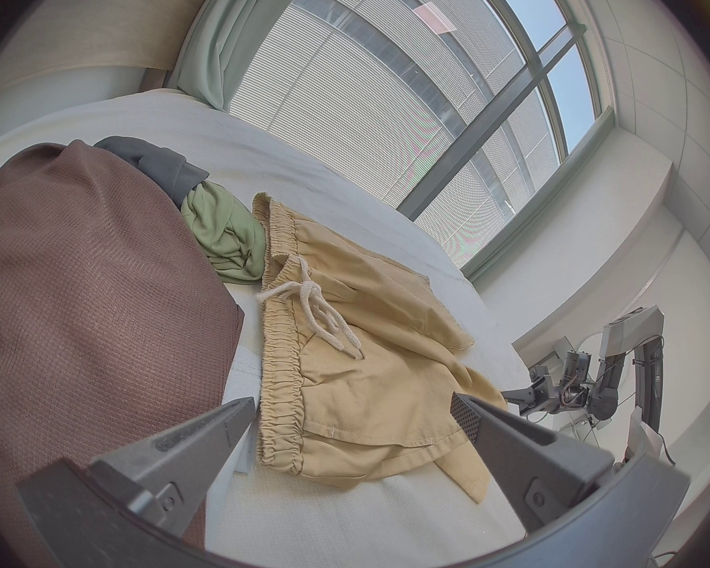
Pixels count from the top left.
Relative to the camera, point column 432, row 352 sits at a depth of 27.6 centimetres.
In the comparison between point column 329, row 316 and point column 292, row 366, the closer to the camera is point column 292, row 366.
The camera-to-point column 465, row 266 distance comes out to 191.7 centimetres.
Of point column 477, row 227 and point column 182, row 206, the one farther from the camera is point column 477, row 227.
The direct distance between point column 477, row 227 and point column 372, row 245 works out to 168.9 centimetres.
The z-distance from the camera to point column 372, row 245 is 50.5 centimetres.
